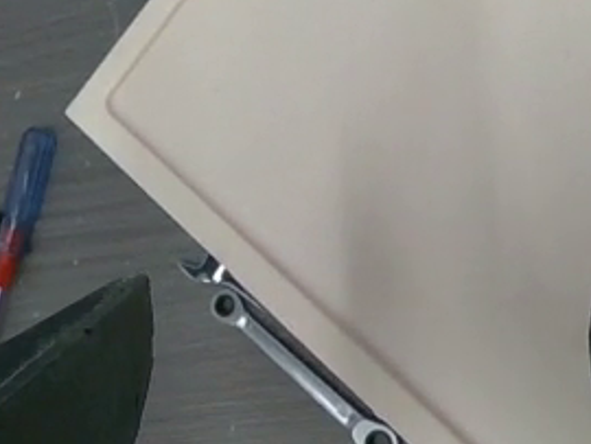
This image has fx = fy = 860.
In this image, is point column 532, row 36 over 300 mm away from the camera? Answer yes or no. No
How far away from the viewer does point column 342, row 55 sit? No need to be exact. 241 mm
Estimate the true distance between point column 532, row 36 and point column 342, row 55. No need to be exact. 53 mm
